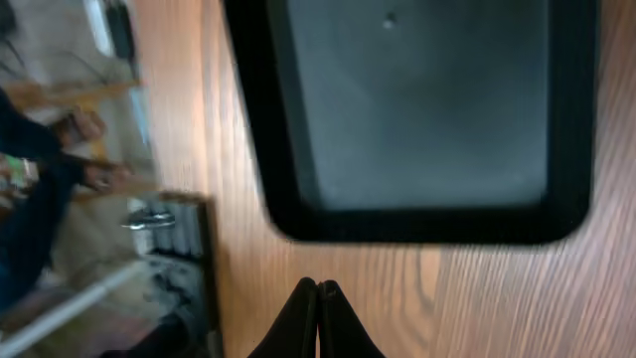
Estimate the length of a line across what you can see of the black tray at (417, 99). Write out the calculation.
Actual size ≈ 20.1 cm
Edges: (248, 122), (593, 122)
Size in the image = 593 − 248 = 345 px
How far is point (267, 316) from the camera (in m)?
0.317
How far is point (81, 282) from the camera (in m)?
1.455
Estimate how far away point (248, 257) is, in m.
0.304
